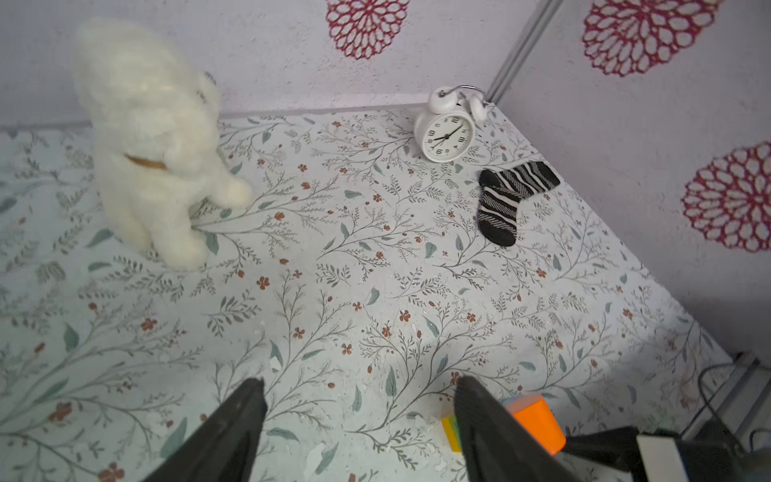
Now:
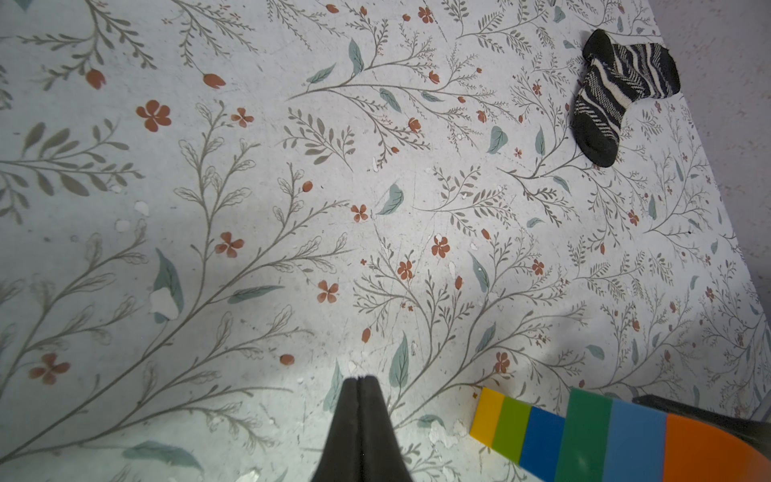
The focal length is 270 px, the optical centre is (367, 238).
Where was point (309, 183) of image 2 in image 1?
[330, 297]
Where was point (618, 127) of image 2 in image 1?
[513, 219]
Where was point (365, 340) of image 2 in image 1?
[369, 372]
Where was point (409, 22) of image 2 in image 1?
[369, 204]
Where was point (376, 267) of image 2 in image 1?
[369, 332]
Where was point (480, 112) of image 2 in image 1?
[416, 237]
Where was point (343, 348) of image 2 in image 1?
[358, 377]
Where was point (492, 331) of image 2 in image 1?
[446, 359]
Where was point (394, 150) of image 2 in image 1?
[370, 270]
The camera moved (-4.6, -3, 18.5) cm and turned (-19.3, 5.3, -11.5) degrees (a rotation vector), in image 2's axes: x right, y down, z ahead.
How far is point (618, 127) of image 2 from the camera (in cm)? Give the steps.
Same point in image 1: (513, 219)
Lens distortion: small
Without the rotation = (513, 219) rotated by (19.3, -5.3, 11.5) degrees = (500, 154)
Disparity in x = 500 - 618 = -118 px
Pixels from centre = 500 - 367 = 133 px
Depth = (focal length * move right - pixels from centre * move ahead) / disparity = (270 * (-4.6) - 133 * 18.5) / (-118) = (-1242 - 2460.5) / (-118) = -3702.5 / (-118) = 31.4 cm
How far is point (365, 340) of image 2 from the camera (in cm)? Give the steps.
Same point in image 1: (369, 372)
Lens distortion: small, but non-square pixels can throw off triangulation
Depth ≈ 17.0 cm
